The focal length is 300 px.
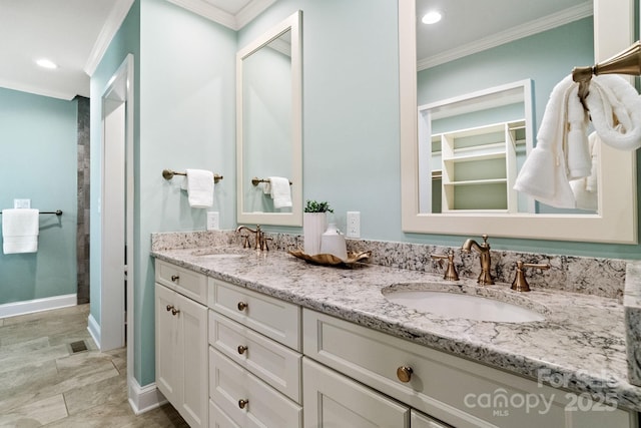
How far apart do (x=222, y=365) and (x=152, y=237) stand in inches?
38.0

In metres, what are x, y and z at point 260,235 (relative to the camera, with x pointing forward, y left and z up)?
(1.92, 0.38, -0.13)

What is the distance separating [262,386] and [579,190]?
1155 millimetres

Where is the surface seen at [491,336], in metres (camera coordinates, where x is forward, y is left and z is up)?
(0.56, -0.32, -0.23)

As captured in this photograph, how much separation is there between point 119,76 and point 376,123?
6.02 ft

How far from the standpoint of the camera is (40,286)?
11.3 feet

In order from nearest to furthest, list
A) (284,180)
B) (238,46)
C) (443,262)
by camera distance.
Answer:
(443,262) → (284,180) → (238,46)

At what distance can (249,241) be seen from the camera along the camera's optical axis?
2051mm

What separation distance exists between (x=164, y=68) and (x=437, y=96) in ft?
5.37

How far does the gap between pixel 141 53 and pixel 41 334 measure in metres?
2.74

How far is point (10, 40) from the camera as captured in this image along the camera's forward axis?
242 centimetres

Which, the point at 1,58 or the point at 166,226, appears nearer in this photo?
the point at 166,226

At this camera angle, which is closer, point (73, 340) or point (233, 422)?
point (233, 422)

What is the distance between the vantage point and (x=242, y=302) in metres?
1.11

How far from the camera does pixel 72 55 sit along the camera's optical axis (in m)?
2.67

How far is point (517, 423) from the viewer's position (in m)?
0.51

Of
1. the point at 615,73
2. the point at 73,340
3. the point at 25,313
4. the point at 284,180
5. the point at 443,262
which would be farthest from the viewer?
the point at 25,313

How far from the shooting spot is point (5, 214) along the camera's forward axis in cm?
311

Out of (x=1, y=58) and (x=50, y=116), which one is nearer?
(x=1, y=58)

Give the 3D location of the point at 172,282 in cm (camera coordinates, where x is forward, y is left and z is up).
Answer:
(161, 79, -36)

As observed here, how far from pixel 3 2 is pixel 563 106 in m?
3.19

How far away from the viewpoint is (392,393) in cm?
67

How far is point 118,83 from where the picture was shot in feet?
7.14
